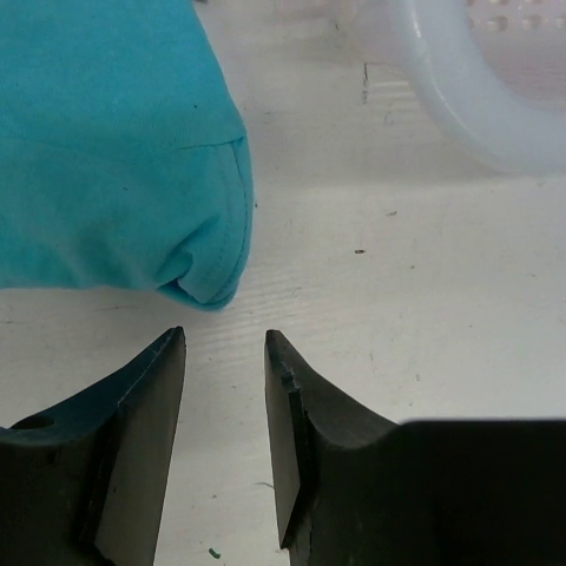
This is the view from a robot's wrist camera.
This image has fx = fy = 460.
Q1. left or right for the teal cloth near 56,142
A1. Left

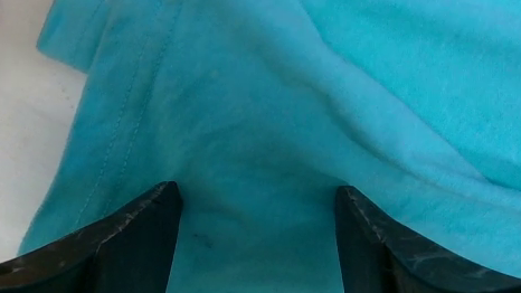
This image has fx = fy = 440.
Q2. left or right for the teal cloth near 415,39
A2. Right

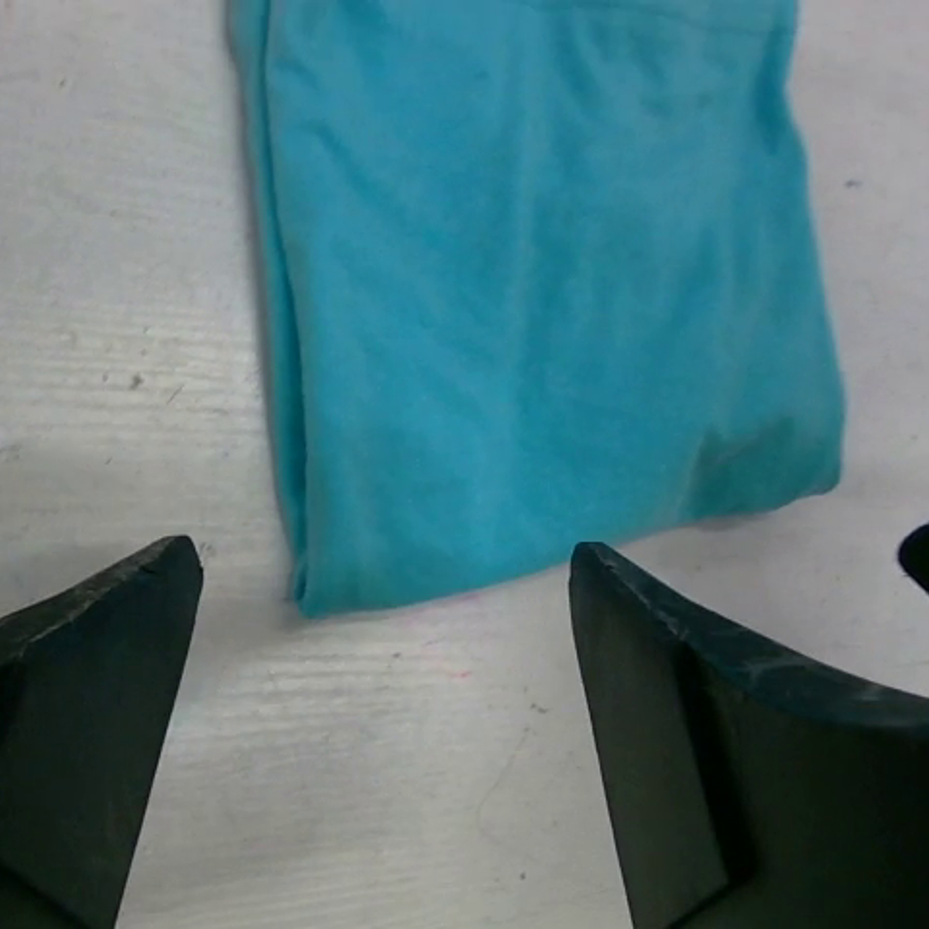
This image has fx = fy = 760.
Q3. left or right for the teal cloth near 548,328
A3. Right

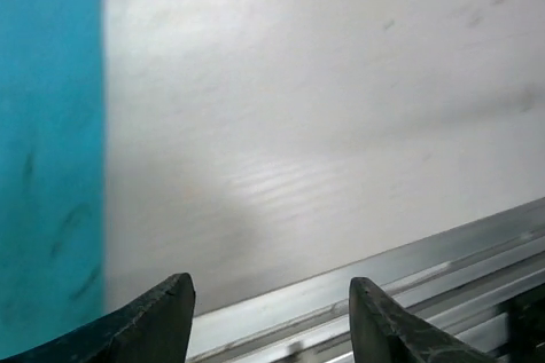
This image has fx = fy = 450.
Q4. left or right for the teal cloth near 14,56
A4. Left

